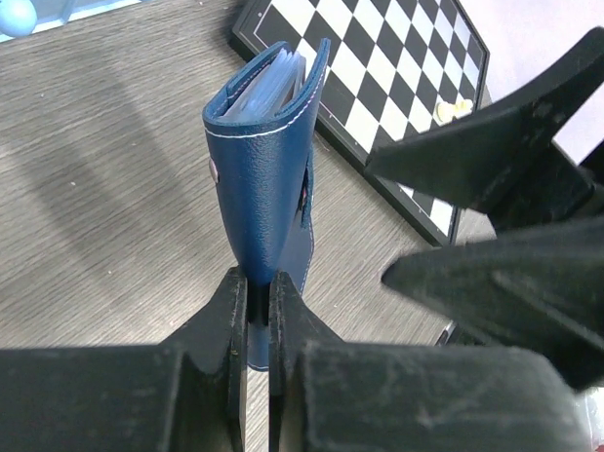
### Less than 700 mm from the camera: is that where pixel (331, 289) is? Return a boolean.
true

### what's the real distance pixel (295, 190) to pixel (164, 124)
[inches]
approximately 6.9 in

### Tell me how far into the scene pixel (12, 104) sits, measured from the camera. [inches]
approximately 8.0 in

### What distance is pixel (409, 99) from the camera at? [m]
approximately 0.435 m

